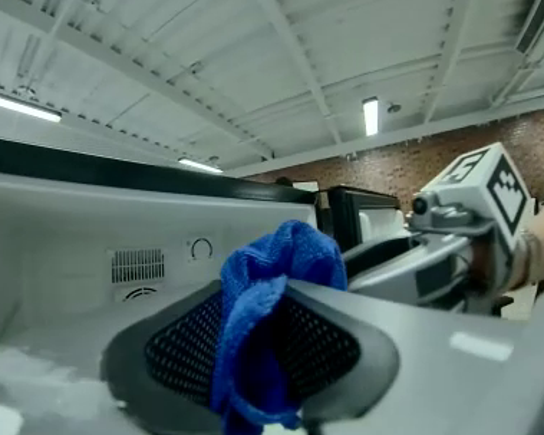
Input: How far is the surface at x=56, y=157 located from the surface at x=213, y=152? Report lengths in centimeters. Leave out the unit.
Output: 402.8
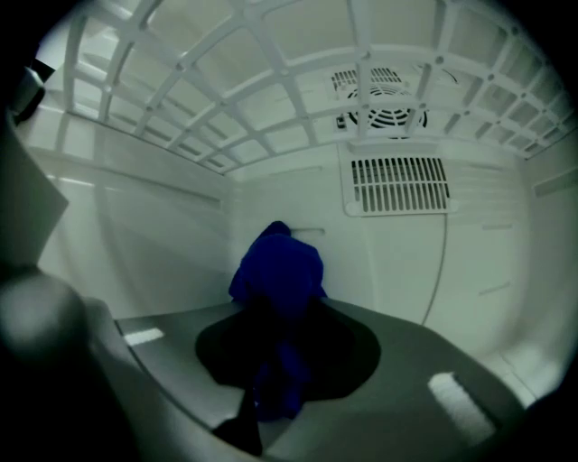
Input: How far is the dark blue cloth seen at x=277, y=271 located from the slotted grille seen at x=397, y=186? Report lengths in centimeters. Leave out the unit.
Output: 11.9
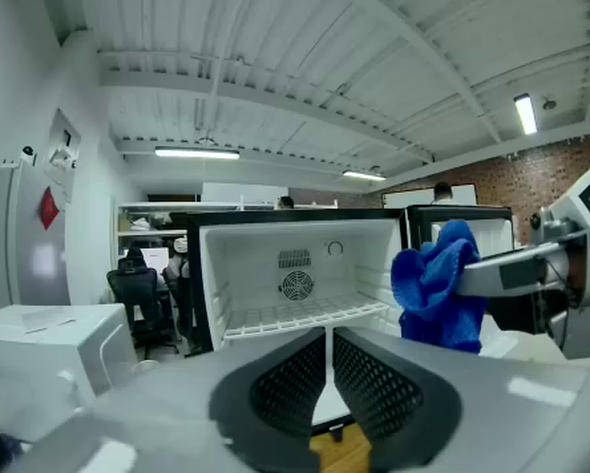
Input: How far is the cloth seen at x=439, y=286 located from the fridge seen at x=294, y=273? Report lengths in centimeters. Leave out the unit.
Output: 43.9
